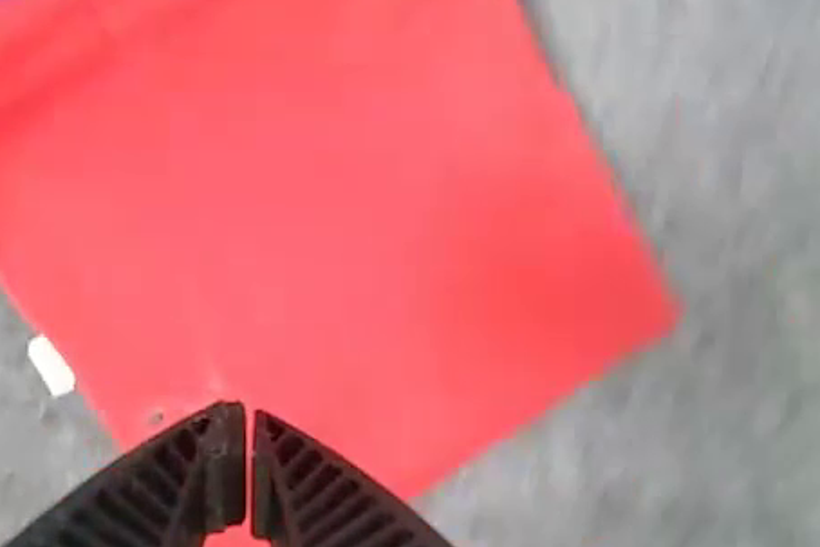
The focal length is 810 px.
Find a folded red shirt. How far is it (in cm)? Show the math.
Pixel: (270, 186)
Endpoints: (53, 341), (526, 22)
Size in the image = √((526 - 53)² + (341 - 22)²) = 571 px
True size ≈ 15.7 cm
Depth = focal length × true size / size in the image = 810 × 15.7 / 571 = 22.3 cm
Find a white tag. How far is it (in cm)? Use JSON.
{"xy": [47, 369], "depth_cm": 23.1}
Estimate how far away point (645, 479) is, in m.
0.248
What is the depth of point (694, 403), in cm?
24.4
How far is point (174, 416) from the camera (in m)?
0.236
